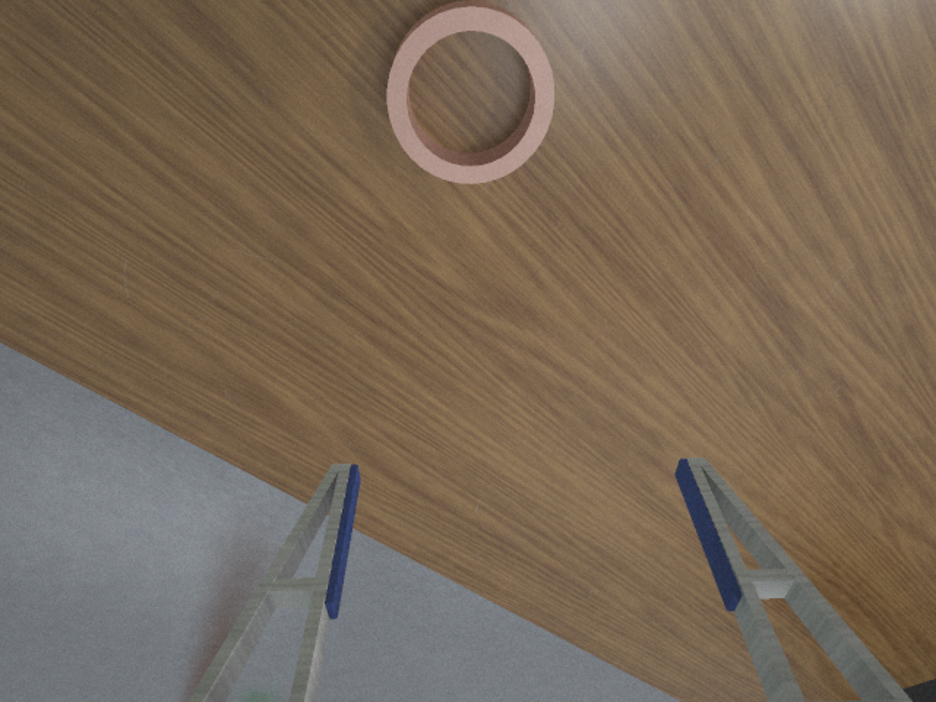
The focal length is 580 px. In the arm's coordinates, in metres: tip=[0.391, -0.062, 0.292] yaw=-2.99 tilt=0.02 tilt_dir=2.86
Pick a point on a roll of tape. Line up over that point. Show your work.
Roll of tape: at (516, 141)
Spot straight below the gripper: (467, 76)
Offset right in the image: about 0.030 m
Offset up in the image: about -0.033 m
Image right, in the arm's axes = (cos(yaw), sin(yaw)) = (cos(-2.99), sin(-2.99)) = (-0.989, -0.151)
Image up, in the arm's axes = (-sin(yaw), cos(yaw)) = (0.151, -0.989)
Move = offset right * image right + offset up * image up = 0.030 * (-0.989, -0.151) + (-0.033) * (0.151, -0.989) = (-0.035, 0.028) m
Target = tip + move = (0.391, -0.062) + (-0.035, 0.028) = (0.356, -0.034) m
Length of the move = sqrt((-0.035)^2 + 0.028^2) = 0.045 m
Lined up before moving (within 0.02 m)? 0.045 >= 0.02, so no
